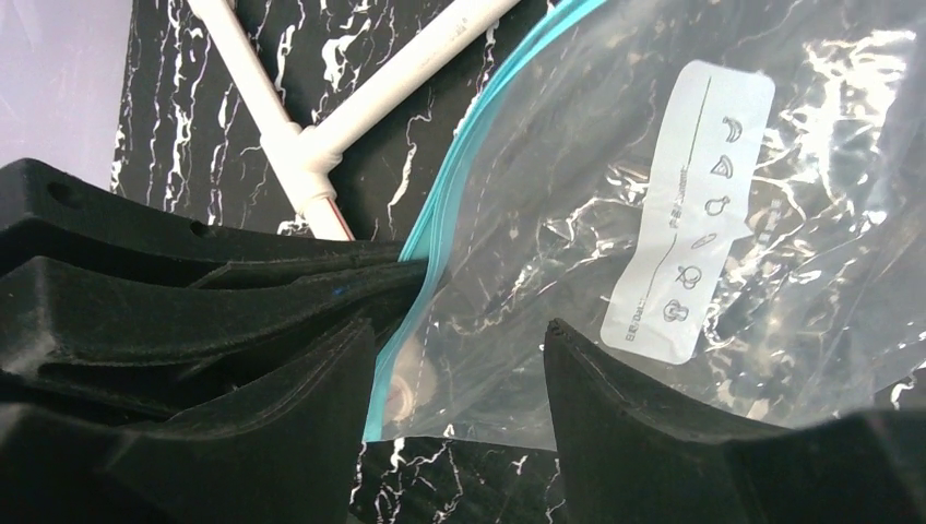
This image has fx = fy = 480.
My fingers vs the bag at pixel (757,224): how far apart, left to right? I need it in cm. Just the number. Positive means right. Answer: +16.5
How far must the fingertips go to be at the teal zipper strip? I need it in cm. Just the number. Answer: 3.0
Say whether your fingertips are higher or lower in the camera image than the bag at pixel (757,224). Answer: lower
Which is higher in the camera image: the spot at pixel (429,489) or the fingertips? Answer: the fingertips
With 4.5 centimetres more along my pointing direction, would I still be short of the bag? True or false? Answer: true
